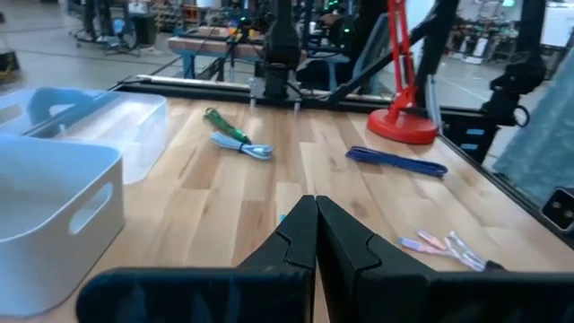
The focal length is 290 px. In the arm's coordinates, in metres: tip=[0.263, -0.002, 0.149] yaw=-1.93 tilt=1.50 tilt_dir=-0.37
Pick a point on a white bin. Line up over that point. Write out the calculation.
White bin: at (60, 176)
Spot straight below the gripper: below the image
Error right in the image ≈ -0.243 m
Error up in the image ≈ 0.180 m
Image right, in the arm's axes = (cos(yaw), sin(yaw)) = (cos(-1.93), sin(-1.93)) = (-0.352, -0.936)
Image up, in the arm's axes = (-sin(yaw), cos(yaw)) = (0.936, -0.352)
Move = error right · image right + error up · image up = -0.243 · (-0.352, -0.936) + 0.180 · (0.936, -0.352) = (0.254, 0.164) m
Goal = tip + move = (0.263, -0.002) + (0.254, 0.164) = (0.517, 0.162) m
Length of the move = √(0.254² + 0.164²) = 0.302 m
Already lined up (within 0.02 m)? 0.302 ≥ 0.02, so no
